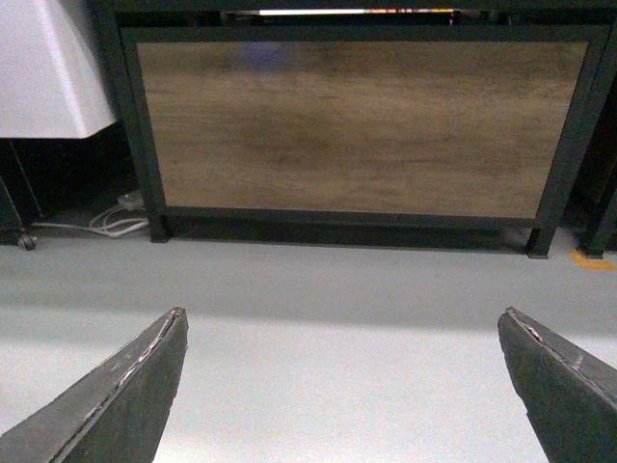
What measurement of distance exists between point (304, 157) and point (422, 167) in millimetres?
287

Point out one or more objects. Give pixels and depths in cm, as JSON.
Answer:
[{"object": "wooden panel", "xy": [356, 125], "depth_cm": 88.6}]

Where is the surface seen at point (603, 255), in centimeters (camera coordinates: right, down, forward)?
(81.0, 5.2, 104.2)

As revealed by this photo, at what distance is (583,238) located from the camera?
43.58 inches

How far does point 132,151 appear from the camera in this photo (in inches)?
38.27

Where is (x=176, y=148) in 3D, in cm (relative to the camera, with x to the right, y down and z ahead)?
(-32.8, -22.0, 95.4)

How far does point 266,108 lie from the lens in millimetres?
883

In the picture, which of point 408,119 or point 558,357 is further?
point 408,119

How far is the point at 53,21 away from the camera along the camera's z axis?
30.43 inches

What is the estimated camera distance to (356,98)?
2.808 ft

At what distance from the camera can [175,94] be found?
88.5cm

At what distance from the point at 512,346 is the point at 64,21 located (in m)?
1.014

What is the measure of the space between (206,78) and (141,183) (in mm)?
344

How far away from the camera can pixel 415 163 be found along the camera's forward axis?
3.020 feet

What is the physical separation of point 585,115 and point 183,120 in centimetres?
91.5

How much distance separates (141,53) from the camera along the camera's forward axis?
2.779 ft

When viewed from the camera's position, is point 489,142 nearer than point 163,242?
Yes

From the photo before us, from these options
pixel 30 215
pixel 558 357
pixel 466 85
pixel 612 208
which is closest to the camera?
pixel 558 357
